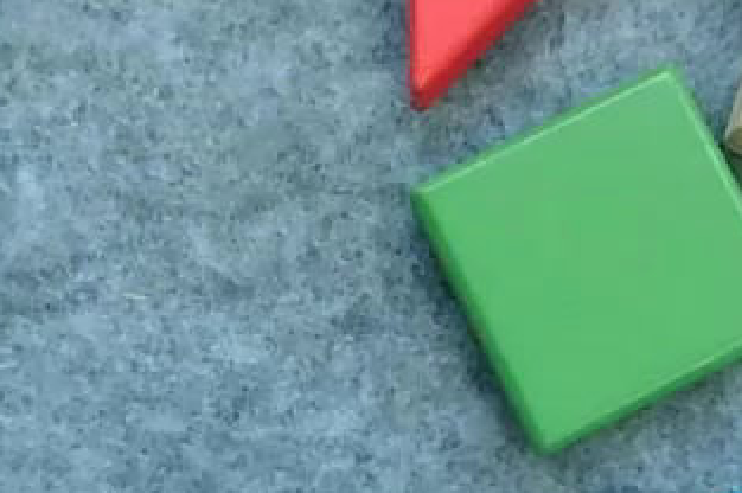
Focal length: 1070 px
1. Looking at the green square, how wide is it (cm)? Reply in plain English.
Roughly 3.5cm.
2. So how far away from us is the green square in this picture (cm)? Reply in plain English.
12.5cm.
